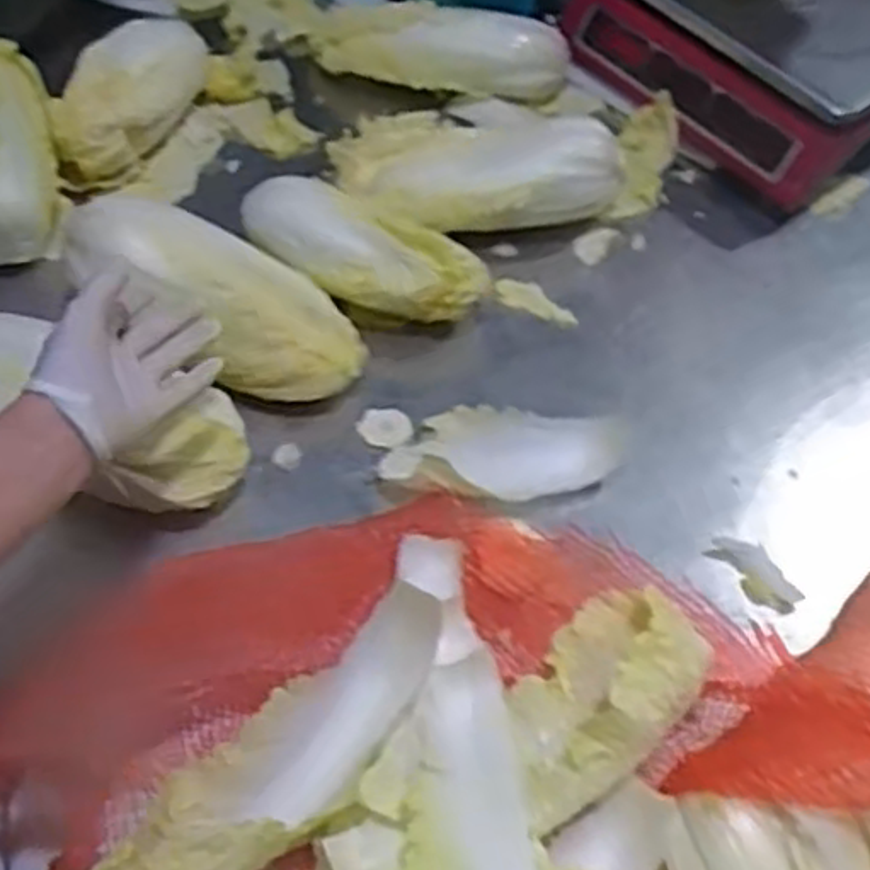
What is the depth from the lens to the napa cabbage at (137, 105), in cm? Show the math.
Opposite edges: (198, 34), (61, 175)
Physical span across the line of sight ≈ 17.3 cm
Apparent span = sqrt((198 - 61)^2 + (175 - 34)^2) = 197 px
Focal length ≈ 1090 px
Depth = focal length * physical span / apparent span = 1090 * 17.3 / 197 = 95.7 cm
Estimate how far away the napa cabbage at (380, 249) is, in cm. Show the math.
Opposite edges: (244, 196), (478, 302)
Physical span across the line of sight ≈ 20.1 cm
Apparent span = sqrt((478 - 244)^2 + (302 - 196)^2) = 257 px
Depth = focal length * physical span / apparent span = 1090 * 20.1 / 257 = 85.2 cm
